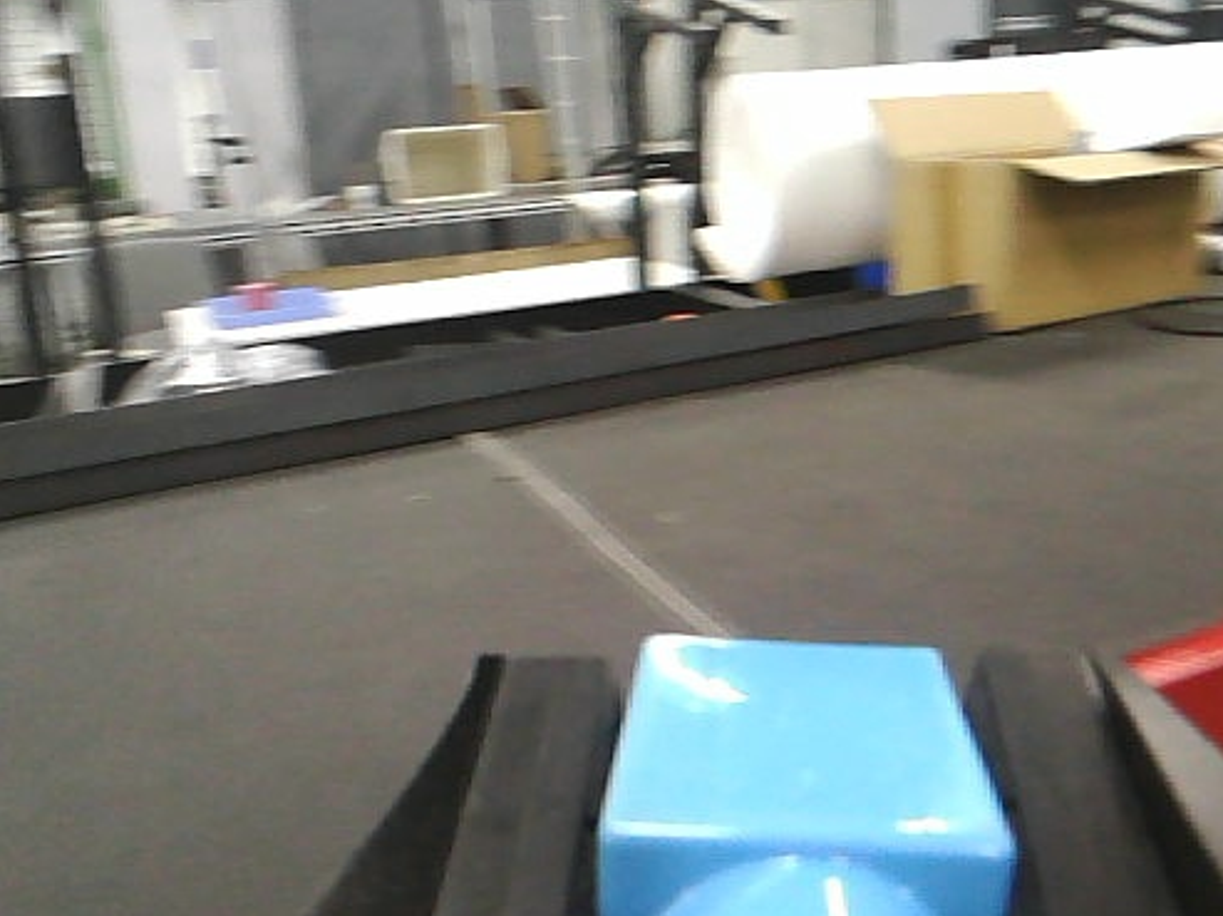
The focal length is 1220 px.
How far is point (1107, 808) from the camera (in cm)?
9.2
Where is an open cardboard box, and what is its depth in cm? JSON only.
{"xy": [1062, 217], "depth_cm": 173.9}
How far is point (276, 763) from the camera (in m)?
0.740
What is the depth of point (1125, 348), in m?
1.633
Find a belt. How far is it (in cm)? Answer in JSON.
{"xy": [293, 601], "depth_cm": 97.6}
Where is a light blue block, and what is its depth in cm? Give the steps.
Position in the image: (800, 810)
Opposite edges: (599, 840), (1015, 840)
Size in the image = 1015 - 599 = 416 px
Physical size ≈ 2.9 cm
Distance = focal length * physical size / size in the image = 1220 * 2.9 / 416 = 8.5 cm
